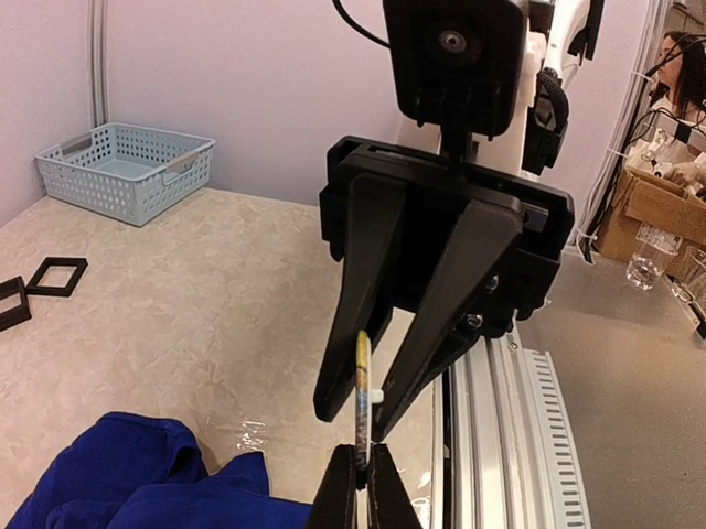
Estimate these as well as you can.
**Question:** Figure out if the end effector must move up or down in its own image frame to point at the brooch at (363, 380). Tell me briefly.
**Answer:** The answer is up.

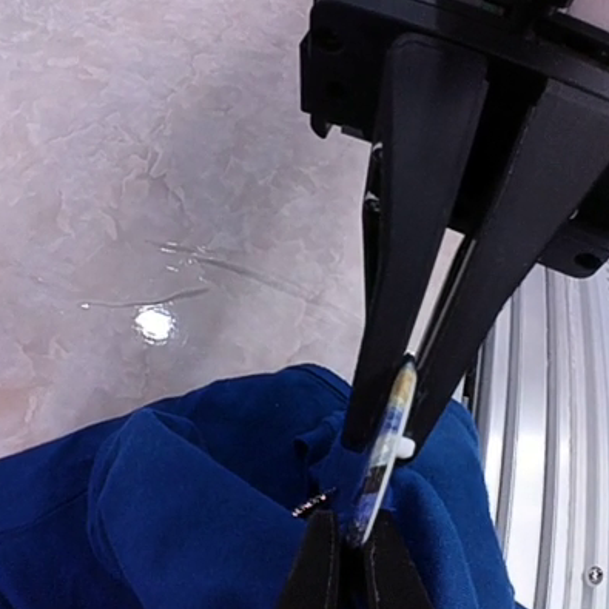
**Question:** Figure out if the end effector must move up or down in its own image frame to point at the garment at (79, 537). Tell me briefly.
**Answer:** The answer is down.

